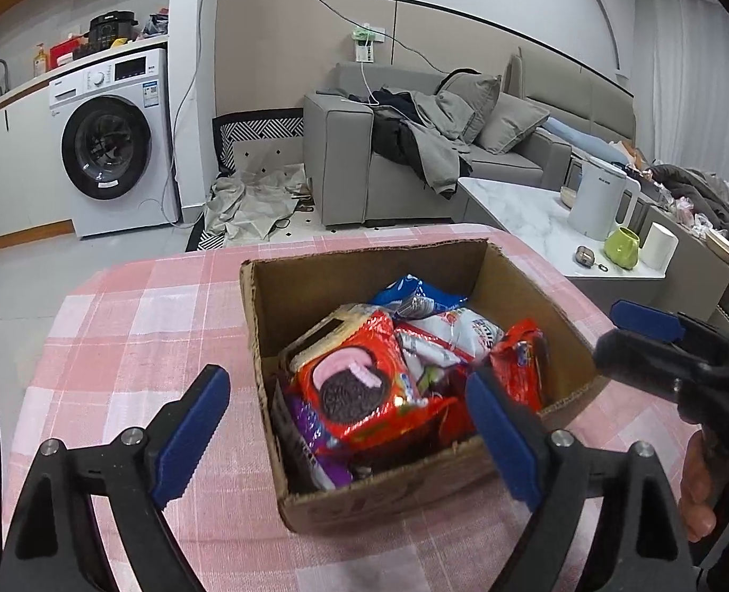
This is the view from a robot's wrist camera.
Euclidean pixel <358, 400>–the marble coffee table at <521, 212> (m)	0.915
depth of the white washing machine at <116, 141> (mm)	1042
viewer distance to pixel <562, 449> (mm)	67
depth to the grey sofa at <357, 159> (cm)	119.9
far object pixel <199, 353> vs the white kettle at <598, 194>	white kettle at <598, 194>
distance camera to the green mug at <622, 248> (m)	0.670
